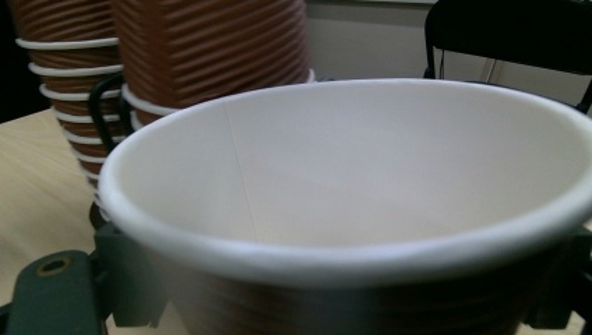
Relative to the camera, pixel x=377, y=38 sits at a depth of 143.6 cm.
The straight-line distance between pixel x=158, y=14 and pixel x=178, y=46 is 1.1 cm.
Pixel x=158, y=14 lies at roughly 10.0 cm from the camera.
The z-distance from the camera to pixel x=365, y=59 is 152.0 cm.
